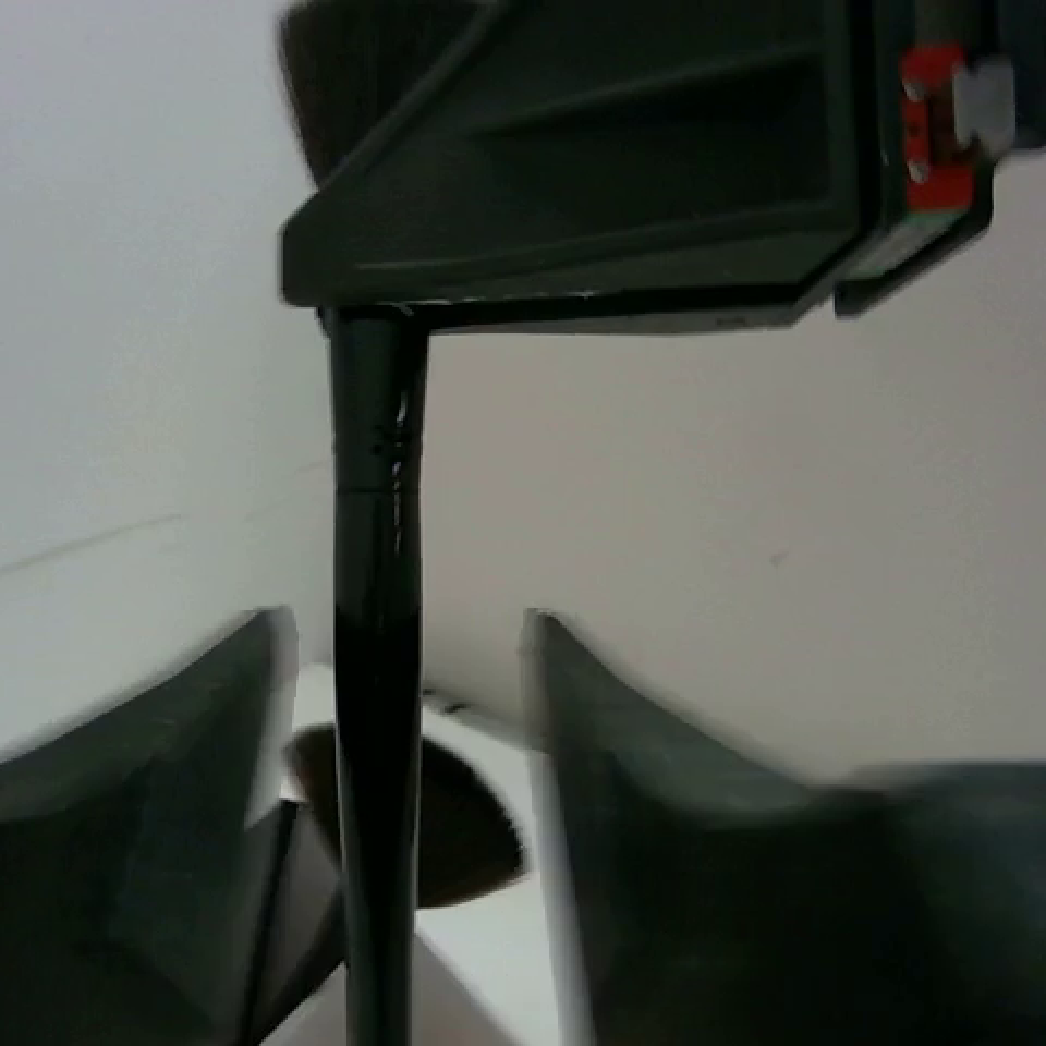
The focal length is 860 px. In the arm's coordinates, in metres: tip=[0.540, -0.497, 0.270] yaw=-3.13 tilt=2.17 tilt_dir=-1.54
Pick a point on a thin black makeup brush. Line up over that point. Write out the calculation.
Thin black makeup brush: at (371, 567)
Spot straight below the gripper: (405, 630)
Gap right in the picture ≈ -0.005 m
Gap up in the picture ≈ -0.021 m (as if seen from straight overhead; perspective puts the point's pixel above the landing spot)
Picture right, in the arm's axes = (cos(yaw), sin(yaw)) = (cos(-3.13), sin(-3.13)) = (-1.000, -0.012)
Picture up, in the arm's axes = (-sin(yaw), cos(yaw)) = (0.012, -1.000)
Move = gap right × picture right + gap up × picture up = -0.005 × (-1.000, -0.012) + (-0.021) × (0.012, -1.000) = (0.005, 0.021) m
Goal = tip + move = (0.540, -0.497) + (0.005, 0.021) = (0.545, -0.476) m
Length of the move = √(0.005² + 0.021²) = 0.022 m
Lined up before moving (within 0.02 m)? 0.022 ≥ 0.02, so no
